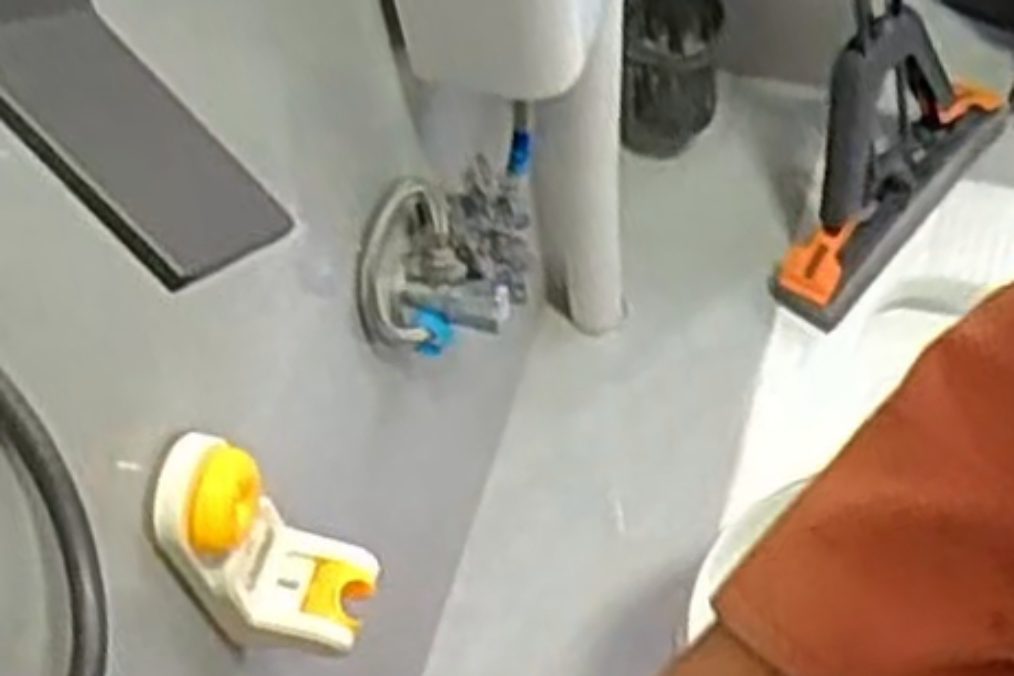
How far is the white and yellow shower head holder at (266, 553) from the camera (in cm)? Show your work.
Edges: (155, 475), (356, 640)
Physical size ≈ 13.0 cm
Apparent size = √((356 - 155)² + (640 - 475)²) = 260 px
Focal length ≈ 1570 px
Distance from the camera = focal length · physical size / apparent size = 1570 · 13.0 / 260 = 78.5 cm
